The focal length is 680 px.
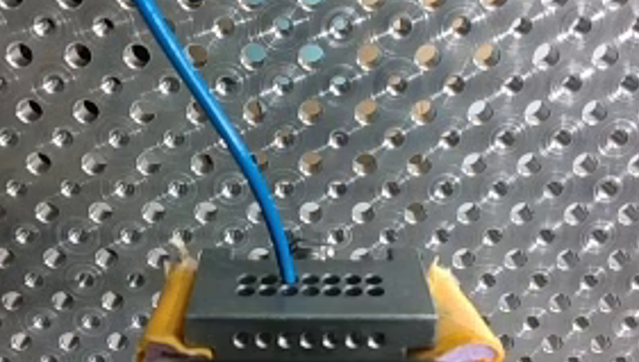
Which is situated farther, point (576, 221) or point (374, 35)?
point (576, 221)

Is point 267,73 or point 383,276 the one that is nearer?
point 383,276

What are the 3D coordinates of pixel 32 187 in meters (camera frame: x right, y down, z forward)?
(-0.108, 0.003, 0.255)

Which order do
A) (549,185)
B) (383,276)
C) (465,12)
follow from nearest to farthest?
(383,276) < (465,12) < (549,185)

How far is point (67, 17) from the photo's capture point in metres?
0.231

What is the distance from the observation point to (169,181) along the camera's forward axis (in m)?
0.255

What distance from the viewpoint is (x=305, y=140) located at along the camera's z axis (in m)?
0.250

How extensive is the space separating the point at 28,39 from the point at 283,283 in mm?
164

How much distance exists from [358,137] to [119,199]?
0.093 m

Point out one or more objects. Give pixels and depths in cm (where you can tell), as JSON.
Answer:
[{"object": "blue cable", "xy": [198, 92]}, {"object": "dark grey connector", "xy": [310, 301], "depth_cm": 11.1}]

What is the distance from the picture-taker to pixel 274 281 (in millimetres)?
116

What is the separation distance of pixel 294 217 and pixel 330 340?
155 mm

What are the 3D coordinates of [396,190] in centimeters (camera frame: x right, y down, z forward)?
(2.9, 0.3, 26.1)

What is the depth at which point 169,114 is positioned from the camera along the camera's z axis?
0.245 meters

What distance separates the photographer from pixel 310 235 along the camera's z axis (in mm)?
266

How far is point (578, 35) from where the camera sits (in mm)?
237

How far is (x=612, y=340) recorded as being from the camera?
289mm

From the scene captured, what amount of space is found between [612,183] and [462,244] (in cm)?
5.9
